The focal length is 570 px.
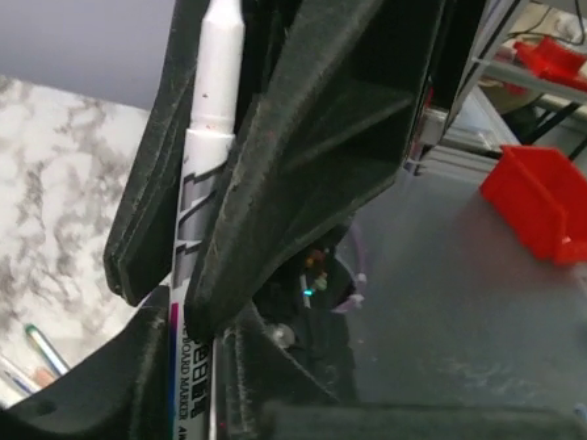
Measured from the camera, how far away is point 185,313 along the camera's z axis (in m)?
0.109

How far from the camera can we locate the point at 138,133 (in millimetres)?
697

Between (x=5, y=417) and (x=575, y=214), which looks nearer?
(x=5, y=417)

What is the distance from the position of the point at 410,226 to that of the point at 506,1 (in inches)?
11.54

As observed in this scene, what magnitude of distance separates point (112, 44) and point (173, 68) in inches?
26.43

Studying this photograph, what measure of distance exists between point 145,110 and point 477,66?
43.8 cm

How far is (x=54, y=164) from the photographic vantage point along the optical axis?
0.601 metres

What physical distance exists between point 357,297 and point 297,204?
49.6cm

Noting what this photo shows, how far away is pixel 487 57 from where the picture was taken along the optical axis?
77.0 cm

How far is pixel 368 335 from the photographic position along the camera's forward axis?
591 millimetres

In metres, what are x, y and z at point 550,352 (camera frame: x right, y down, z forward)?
(0.290, 0.151, 0.682)

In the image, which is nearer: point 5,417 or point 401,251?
point 5,417

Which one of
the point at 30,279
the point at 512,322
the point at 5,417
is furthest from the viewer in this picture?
the point at 512,322

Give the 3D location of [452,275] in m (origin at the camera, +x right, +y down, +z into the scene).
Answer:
(0.190, 0.067, 0.718)

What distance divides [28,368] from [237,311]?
376 mm

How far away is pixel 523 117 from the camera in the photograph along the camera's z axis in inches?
66.13

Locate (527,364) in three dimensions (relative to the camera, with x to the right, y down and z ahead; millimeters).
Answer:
(252, 158, 650)

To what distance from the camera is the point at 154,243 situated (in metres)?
0.116

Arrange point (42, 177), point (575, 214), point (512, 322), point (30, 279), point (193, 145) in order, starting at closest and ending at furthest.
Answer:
point (193, 145), point (30, 279), point (42, 177), point (512, 322), point (575, 214)

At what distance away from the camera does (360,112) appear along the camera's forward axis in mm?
139

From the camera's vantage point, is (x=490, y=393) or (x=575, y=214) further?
(x=575, y=214)

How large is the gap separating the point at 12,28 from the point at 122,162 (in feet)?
0.789

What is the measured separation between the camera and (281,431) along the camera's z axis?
1.38 inches
